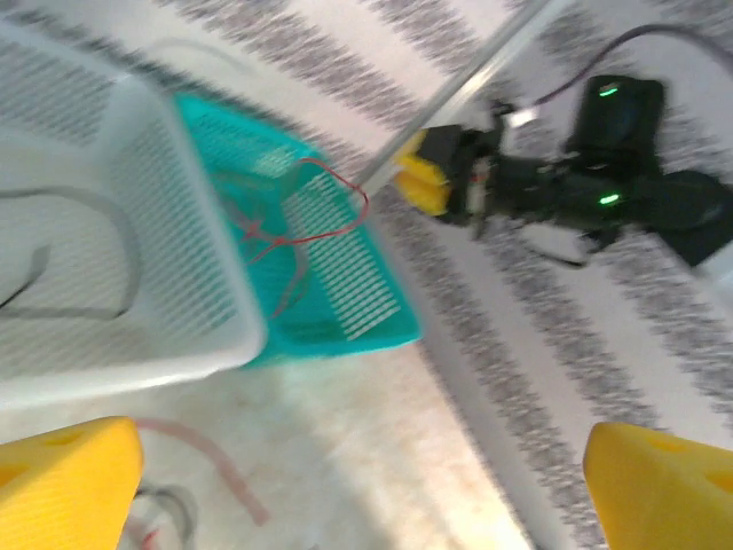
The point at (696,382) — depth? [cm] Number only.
59.7
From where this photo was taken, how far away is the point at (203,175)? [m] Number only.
0.453
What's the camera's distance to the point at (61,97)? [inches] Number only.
17.4
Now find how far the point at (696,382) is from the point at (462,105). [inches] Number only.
22.1
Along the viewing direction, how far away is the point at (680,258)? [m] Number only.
0.323
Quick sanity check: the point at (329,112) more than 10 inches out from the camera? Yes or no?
yes
